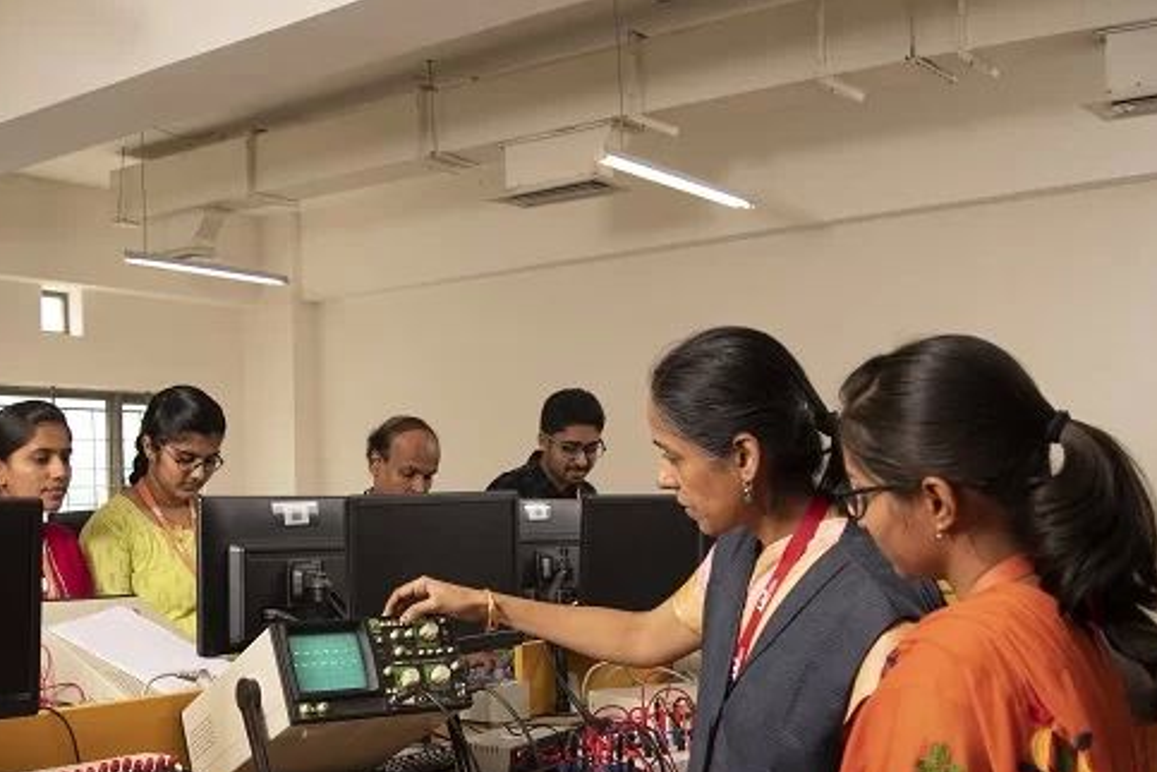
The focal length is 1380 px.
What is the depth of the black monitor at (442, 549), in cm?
248.6
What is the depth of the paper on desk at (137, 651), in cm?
236.3
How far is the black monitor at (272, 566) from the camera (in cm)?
247.7
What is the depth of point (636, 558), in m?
2.904
